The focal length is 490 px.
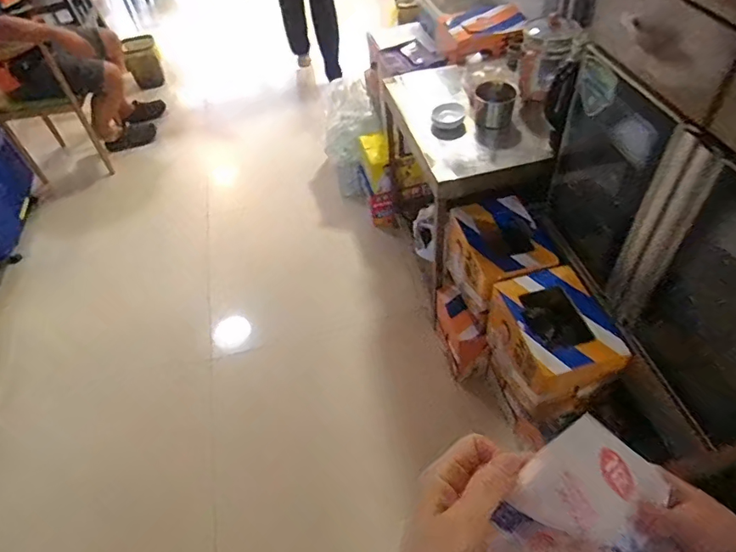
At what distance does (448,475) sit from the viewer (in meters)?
0.305

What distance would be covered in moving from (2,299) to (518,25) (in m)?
2.149

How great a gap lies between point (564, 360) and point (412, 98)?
835mm

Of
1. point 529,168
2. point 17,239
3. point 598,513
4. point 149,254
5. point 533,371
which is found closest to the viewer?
point 598,513

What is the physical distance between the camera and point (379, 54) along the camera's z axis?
5.499 feet

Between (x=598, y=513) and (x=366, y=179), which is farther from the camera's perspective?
(x=366, y=179)

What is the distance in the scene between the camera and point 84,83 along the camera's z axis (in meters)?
2.121

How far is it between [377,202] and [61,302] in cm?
149.2

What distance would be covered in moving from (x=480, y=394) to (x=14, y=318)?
1852 mm

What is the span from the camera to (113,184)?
242.1cm

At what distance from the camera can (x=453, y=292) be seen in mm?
1487

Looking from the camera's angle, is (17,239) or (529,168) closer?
(529,168)

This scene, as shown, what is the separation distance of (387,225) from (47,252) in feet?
4.922

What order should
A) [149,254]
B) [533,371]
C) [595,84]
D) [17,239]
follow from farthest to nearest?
[149,254] > [17,239] > [533,371] > [595,84]

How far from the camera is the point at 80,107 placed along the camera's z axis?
2.184 m

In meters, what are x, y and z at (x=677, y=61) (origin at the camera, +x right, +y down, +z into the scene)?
(0.489, -0.338, 0.760)

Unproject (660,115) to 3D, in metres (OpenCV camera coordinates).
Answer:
(0.525, -0.288, 0.864)

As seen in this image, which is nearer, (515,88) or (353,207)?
(515,88)

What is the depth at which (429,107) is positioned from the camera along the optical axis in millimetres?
1395

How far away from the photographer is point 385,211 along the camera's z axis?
6.377 feet

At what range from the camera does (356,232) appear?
7.647 feet

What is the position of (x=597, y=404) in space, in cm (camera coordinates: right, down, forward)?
(53.3, 29.9, 112.9)

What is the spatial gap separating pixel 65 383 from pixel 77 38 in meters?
1.433
